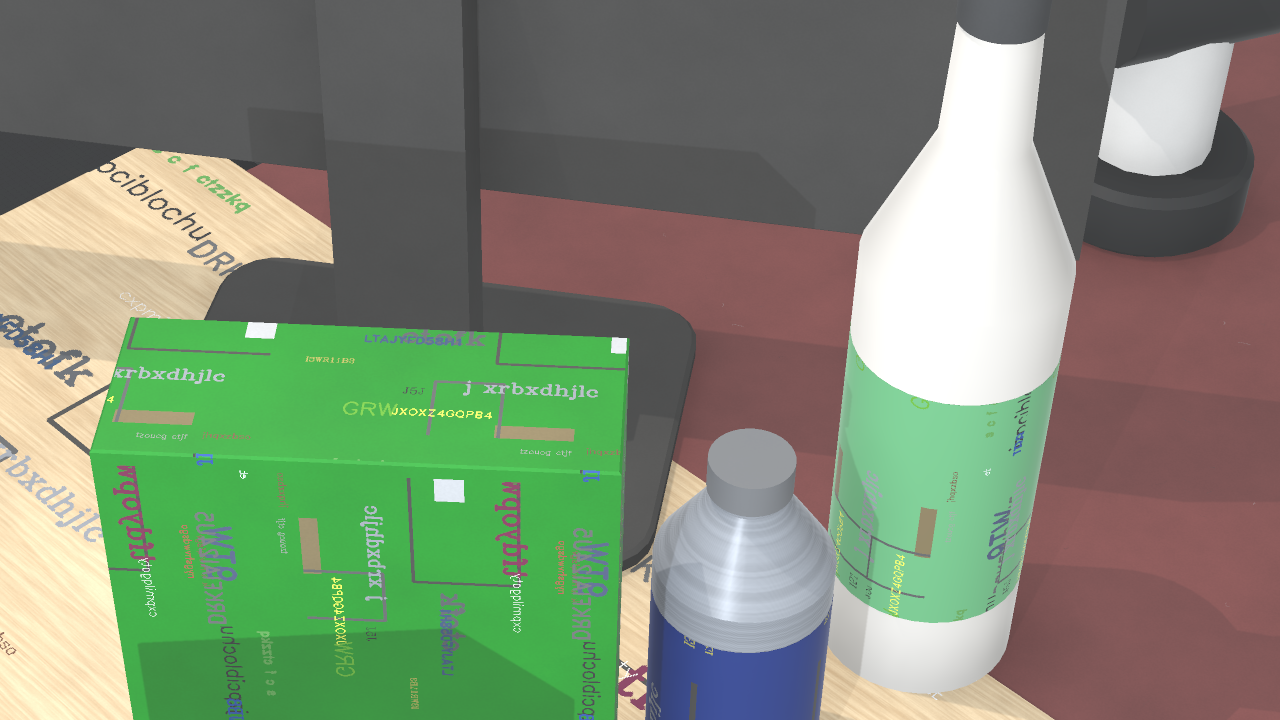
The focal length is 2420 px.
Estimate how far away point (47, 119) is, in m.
0.978
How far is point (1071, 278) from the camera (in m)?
0.838
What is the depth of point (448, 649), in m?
0.783
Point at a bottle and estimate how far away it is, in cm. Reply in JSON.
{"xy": [741, 593], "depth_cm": 82.2}
